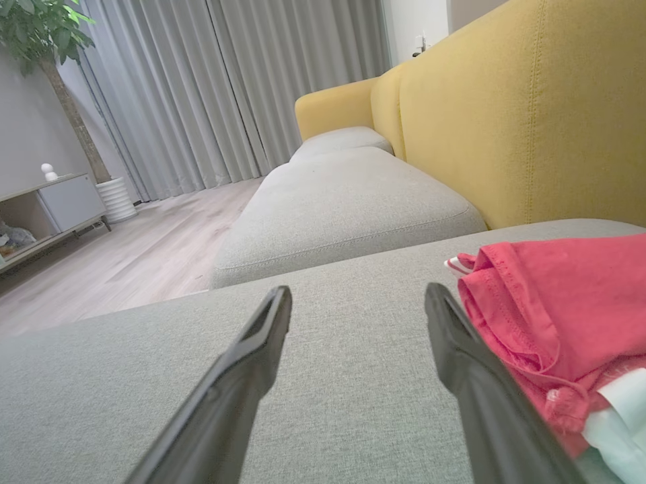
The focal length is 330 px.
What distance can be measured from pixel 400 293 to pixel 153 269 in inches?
67.94

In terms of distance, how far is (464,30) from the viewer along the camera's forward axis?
2.524 feet

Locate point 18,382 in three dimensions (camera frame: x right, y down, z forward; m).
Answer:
(-0.309, 0.142, 0.339)

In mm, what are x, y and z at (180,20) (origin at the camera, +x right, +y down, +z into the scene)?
(-1327, -2066, 3314)

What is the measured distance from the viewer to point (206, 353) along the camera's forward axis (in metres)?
0.298

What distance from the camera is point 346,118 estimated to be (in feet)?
8.980

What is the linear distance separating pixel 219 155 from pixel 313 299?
12.159 feet

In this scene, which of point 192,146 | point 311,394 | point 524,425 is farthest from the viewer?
point 192,146

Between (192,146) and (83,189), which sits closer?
(83,189)

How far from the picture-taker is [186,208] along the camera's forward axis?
3113 millimetres

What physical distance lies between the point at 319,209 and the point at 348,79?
10.299ft

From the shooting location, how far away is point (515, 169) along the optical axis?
53.6 centimetres

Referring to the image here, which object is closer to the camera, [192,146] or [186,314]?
[186,314]

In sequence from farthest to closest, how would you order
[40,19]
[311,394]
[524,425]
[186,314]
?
[40,19]
[186,314]
[311,394]
[524,425]

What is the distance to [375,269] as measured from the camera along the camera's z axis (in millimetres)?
385

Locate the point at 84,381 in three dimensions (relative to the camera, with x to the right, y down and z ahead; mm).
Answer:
(-219, 128, 308)

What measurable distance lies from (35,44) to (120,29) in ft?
2.918

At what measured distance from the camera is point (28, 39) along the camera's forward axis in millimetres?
2614

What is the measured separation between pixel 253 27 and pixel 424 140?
293.5 cm

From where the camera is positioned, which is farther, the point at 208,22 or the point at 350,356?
the point at 208,22

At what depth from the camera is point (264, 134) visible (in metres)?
3.651

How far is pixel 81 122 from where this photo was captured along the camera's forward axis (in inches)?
117.26

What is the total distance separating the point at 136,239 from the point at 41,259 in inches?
31.32
